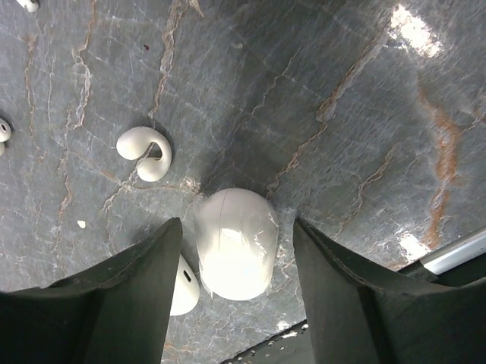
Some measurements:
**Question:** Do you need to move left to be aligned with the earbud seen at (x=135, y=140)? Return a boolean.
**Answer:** True

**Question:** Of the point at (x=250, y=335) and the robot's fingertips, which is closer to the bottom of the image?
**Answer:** The point at (x=250, y=335)

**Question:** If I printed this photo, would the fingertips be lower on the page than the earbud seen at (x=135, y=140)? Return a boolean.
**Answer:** True

